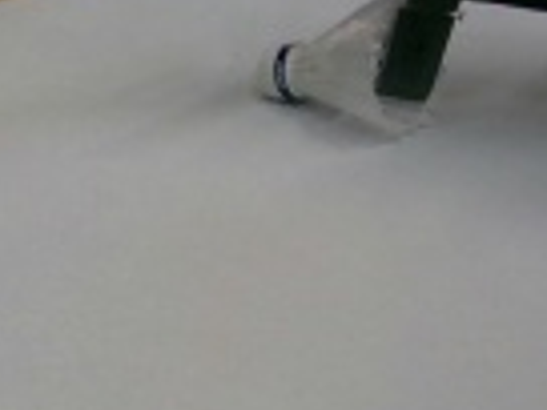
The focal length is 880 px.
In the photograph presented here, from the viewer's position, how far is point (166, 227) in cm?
32.3

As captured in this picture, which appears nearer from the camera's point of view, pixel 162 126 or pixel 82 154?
pixel 82 154

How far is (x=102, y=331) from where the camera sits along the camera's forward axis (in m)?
0.259

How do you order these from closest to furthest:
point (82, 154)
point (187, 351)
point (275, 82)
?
point (187, 351), point (82, 154), point (275, 82)

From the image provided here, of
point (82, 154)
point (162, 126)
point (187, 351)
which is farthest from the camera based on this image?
point (162, 126)

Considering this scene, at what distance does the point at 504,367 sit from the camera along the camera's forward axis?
10.66 inches

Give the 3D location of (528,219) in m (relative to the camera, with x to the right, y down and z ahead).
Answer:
(0.092, 0.007, 0.361)

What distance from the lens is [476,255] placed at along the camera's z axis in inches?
13.00

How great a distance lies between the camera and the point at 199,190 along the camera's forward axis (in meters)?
0.353

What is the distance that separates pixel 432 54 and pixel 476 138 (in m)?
0.046

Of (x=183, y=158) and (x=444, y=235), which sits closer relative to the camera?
(x=444, y=235)

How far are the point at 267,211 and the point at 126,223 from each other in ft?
0.179

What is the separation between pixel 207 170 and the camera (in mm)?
369

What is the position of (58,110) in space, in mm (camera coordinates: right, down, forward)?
(-102, -46, 415)

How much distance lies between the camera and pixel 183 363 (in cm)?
24.9

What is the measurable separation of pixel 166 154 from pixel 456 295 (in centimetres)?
13.7

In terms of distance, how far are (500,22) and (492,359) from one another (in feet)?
1.221

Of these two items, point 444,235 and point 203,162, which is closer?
point 444,235

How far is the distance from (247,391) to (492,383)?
6.9 centimetres

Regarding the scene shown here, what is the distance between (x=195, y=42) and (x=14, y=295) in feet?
0.925

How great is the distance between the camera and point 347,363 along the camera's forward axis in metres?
0.261

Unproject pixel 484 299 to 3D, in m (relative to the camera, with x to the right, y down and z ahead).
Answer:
(0.065, 0.031, 0.303)

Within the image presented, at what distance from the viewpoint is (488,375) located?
10.45 inches
